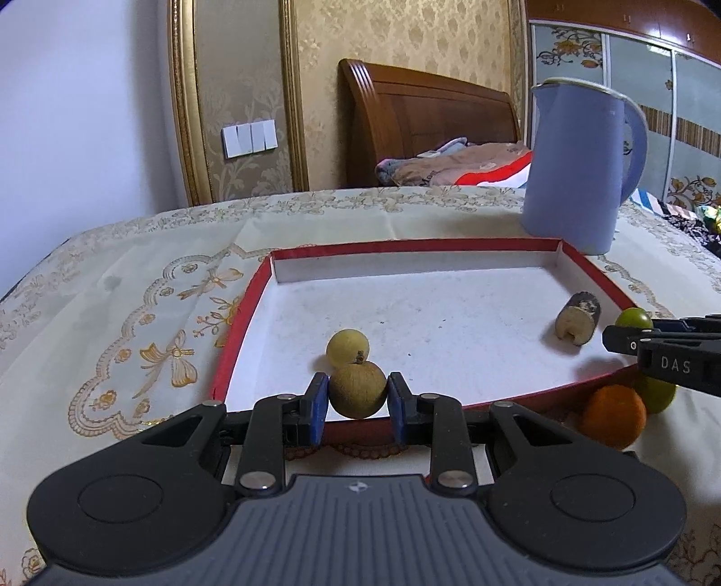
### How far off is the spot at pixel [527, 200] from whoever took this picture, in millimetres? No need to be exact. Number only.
429

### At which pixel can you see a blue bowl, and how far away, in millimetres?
not in this picture

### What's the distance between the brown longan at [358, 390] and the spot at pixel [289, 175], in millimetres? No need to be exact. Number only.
999

